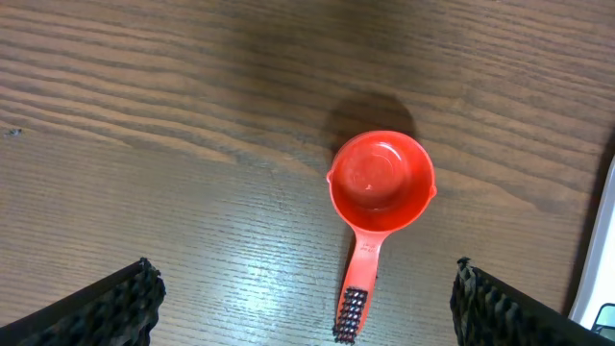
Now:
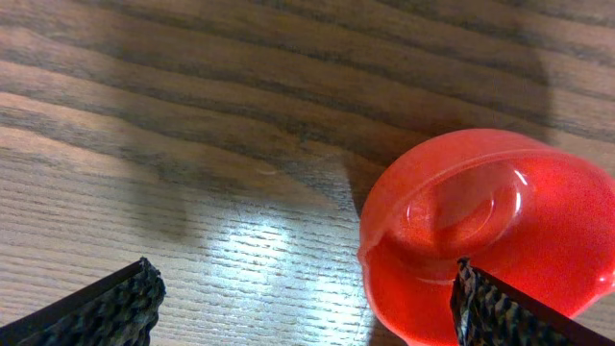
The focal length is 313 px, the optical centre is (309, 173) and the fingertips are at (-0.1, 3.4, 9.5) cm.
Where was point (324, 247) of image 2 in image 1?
[315, 198]
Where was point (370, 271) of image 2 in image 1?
[331, 186]
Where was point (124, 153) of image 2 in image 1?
[222, 149]
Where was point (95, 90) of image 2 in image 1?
[214, 121]
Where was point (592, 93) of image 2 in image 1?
[431, 122]
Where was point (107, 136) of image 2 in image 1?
[215, 141]
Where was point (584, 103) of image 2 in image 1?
[429, 126]
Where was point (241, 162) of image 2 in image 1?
[276, 153]
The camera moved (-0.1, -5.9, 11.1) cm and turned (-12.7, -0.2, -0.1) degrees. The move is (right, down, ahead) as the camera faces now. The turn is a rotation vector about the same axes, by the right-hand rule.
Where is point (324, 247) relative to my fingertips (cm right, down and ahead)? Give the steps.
Match in image 1: (315, 198)
Lens distortion: small
With the camera's turn undone = (315, 198) rotated by (12.7, 0.2, 0.1) degrees = (316, 128)
Shift in y = 128 - 247 = -119 px
Pixels from centre = 128 - 173 = -45 px
Depth = (focal length * move down - pixels from centre * move ahead) / shift = (313 * (-5.9) - (-45) * 11.1) / (-119) = (-1846.7 - (-499.5)) / (-119) = -1347.2 / (-119) = 11.3 cm
Right of the camera = (x - centre x) * depth / focal length = (324 - 309) * 11.3 / 313 = 0.5 cm
Down from the camera = (y - centre y) * depth / focal length = (247 - 173) * 11.3 / 313 = 2.7 cm
Offset = (right, down, depth) - fingertips = (0.5, 2.7, 11.3) - (-0.1, 3.4, 9.5) = (0.6, -0.7, 1.8) cm
Is that point where the fingertips would close? no
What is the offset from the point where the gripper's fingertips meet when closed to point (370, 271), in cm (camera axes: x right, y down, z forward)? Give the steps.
Match in image 1: (331, 186)
Lens distortion: small
With the camera's turn undone = (331, 186) rotated by (12.7, 0.2, 0.1) degrees = (332, 116)
Shift in y = 116 - 271 = -155 px
Pixels from centre = 116 - 173 = -57 px
Depth = (focal length * move down - pixels from centre * move ahead) / shift = (313 * (-5.9) - (-57) * 11.1) / (-155) = (-1846.7 - (-632.7)) / (-155) = -1214 / (-155) = 7.8 cm
Right of the camera = (x - centre x) * depth / focal length = (370 - 309) * 7.8 / 313 = 1.5 cm
Down from the camera = (y - centre y) * depth / focal length = (271 - 173) * 7.8 / 313 = 2.4 cm
Offset = (right, down, depth) - fingertips = (1.5, 2.4, 7.8) - (-0.1, 3.4, 9.5) = (1.6, -1.0, -1.7) cm
Is that point where the fingertips would close? maybe
